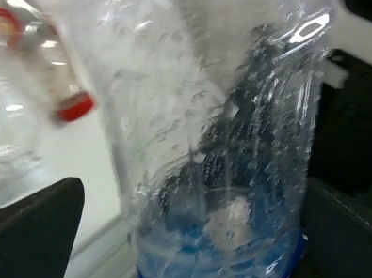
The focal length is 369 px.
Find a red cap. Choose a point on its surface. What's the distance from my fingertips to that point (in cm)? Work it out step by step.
Where the fingertips would meet: pixel (190, 185), depth ~ 14.9 cm
Red cap: pixel (75, 107), depth ~ 38.8 cm
Forward = object depth - fingertip depth = 38.8 - 14.9 = 23.9 cm
Right of the fingertips ~ -13.1 cm
Down from the fingertips ~ -5.6 cm
Straight-line distance = sqrt(forward**2 + right**2 + down**2) = sqrt(23.9**2 + (-13.1)**2 + (-5.6)**2) = 27.8 cm
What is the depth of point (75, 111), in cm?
39.0
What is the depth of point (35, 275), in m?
0.110
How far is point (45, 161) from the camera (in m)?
0.376
